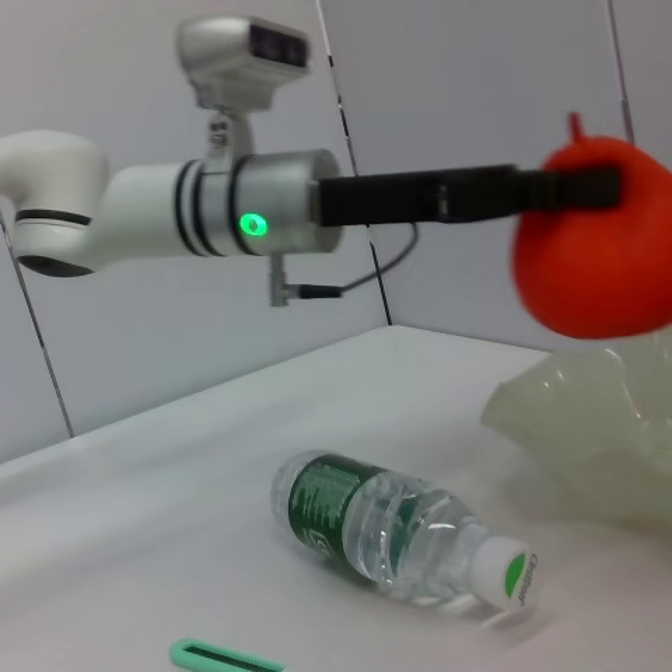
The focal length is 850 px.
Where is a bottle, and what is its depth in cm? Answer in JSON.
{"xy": [399, 531], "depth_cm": 43.3}
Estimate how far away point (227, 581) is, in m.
0.52
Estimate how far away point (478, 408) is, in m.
0.70
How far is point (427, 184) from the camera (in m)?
0.41
